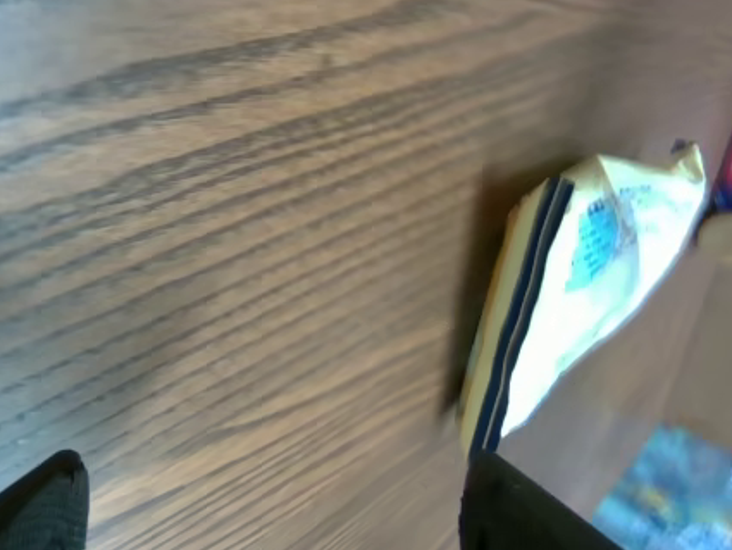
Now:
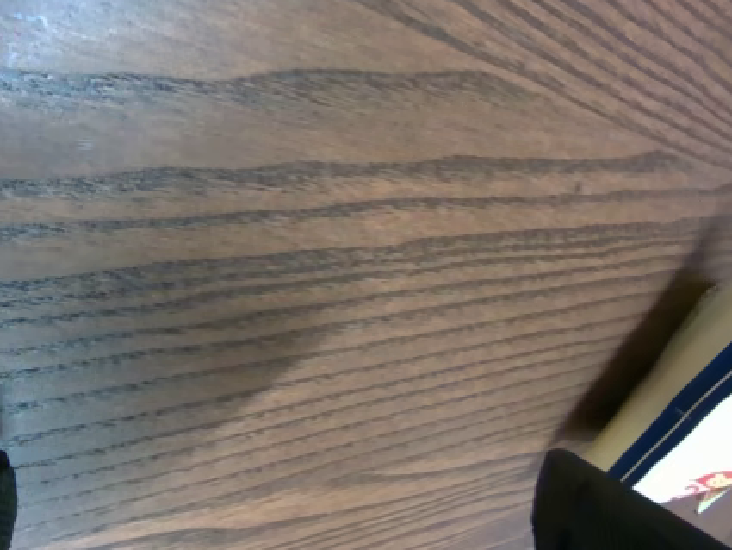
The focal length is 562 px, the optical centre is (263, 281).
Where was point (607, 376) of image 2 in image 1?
[472, 246]
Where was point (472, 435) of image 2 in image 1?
[333, 352]
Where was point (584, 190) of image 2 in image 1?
[337, 61]
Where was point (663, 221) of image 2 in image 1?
[460, 70]
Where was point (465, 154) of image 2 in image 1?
[143, 59]
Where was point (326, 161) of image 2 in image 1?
out of view
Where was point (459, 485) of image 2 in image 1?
[344, 405]
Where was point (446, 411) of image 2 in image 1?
[283, 338]
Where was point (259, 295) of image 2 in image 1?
out of view
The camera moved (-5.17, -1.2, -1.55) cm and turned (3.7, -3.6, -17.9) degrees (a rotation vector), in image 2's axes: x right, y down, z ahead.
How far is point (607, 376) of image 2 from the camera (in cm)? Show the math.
Match in image 1: (472, 246)
Lens distortion: small
Corrected for the turn = (472, 246) rotated by (-3.7, 3.6, 17.9) degrees = (508, 355)
Shift in x = 508 - 607 = -99 px
Pixels from centre = 508 - 263 = 245 px
Depth = (focal length × move right - pixels from centre × move ahead) / shift = (562 × (-5.17) - 245 × (-1.55)) / (-99) = (-2905.54 - (-379.75)) / (-99) = -2525.79 / (-99) = 25.5 cm
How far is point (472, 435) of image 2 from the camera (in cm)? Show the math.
Match in image 1: (333, 352)
Lens distortion: small
Corrected for the turn = (333, 352) rotated by (-3.7, 3.6, 17.9) degrees = (338, 414)
Shift in x = 338 - 472 = -134 px
Pixels from centre = 338 - 263 = 75 px
Depth = (focal length × move right - pixels from centre × move ahead) / shift = (562 × (-5.17) - 75 × (-1.55)) / (-134) = (-2905.54 - (-116.25)) / (-134) = -2789.29 / (-134) = 20.8 cm
